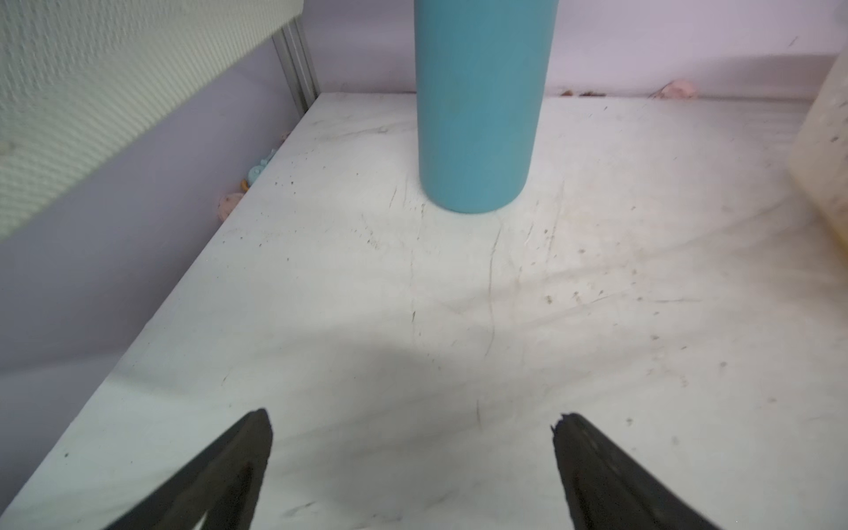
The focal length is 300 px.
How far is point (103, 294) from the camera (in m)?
0.223
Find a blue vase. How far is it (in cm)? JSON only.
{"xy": [481, 41], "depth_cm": 16.9}
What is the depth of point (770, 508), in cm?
14.4
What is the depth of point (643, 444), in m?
0.163
